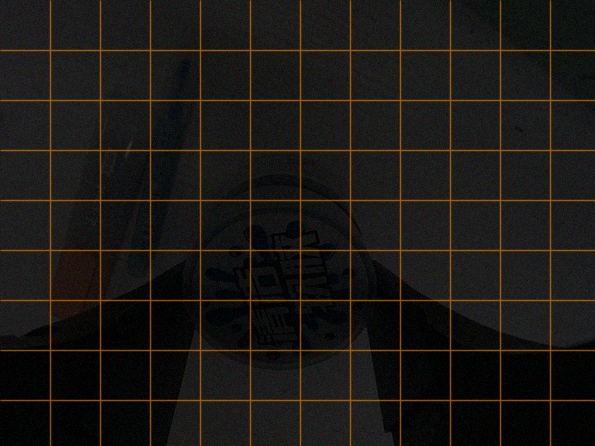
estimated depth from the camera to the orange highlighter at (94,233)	16.9 centimeters.
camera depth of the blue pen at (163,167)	16.3 centimeters.
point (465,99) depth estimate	16.7 centimeters.
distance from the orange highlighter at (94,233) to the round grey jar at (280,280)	10.5 centimeters.
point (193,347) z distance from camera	12.0 centimeters.
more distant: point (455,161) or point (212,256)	Point (455,161).
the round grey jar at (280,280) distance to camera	11.6 centimeters.
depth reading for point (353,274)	11.6 centimeters.
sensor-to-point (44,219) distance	17.8 centimeters.
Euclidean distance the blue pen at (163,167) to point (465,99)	14.2 centimeters.
